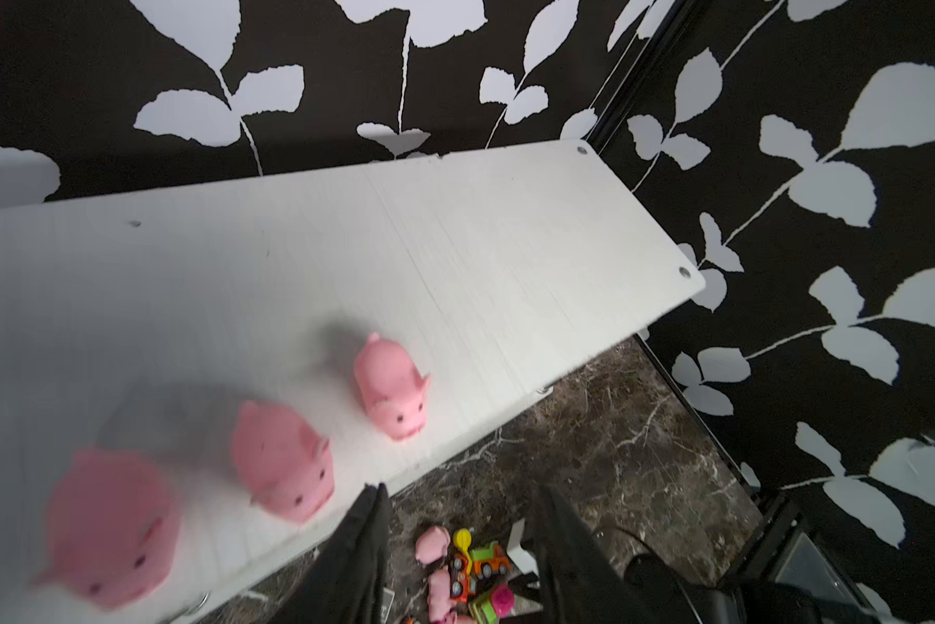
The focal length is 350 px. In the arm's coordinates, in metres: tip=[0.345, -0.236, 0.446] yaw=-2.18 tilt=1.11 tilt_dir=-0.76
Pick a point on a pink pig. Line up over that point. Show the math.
Pink pig: pixel (281, 456)
Where the gripper would land: (409, 528)
Error right in the image ≈ -0.057 m
Error up in the image ≈ 0.020 m
Image right, in the arm's axes = (cos(yaw), sin(yaw)) = (cos(-2.18), sin(-2.18)) = (-0.572, -0.820)
Image up, in the arm's axes = (-sin(yaw), cos(yaw)) = (0.820, -0.572)
Move = error right × image right + error up × image up = -0.057 × (-0.572, -0.820) + 0.020 × (0.820, -0.572) = (0.049, 0.035) m
New position = tip + move = (0.345, -0.236) + (0.049, 0.035) = (0.394, -0.201) m
Length of the move = √(0.049² + 0.035²) = 0.060 m
Lined up already (within 0.02 m)? 0.060 ≥ 0.02, so no
